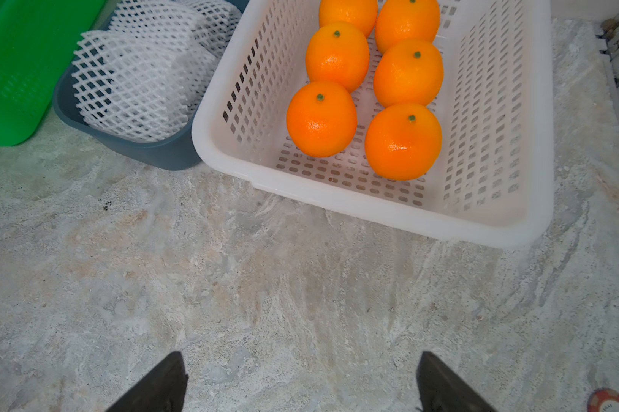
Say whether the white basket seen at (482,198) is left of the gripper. No.
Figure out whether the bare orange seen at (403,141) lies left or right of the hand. Right.
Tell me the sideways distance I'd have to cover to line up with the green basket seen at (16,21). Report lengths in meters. 0.315 m to the left.
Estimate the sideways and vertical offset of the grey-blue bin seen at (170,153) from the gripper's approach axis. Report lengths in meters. 0.135 m to the left; 0.023 m up.
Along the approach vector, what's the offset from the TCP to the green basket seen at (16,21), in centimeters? Around 28.1 cm.
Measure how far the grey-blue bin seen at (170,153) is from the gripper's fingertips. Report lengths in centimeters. Around 24.5 cm.
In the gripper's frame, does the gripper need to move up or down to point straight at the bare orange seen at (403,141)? Up.
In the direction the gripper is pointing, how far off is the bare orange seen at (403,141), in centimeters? Around 19.0 cm.
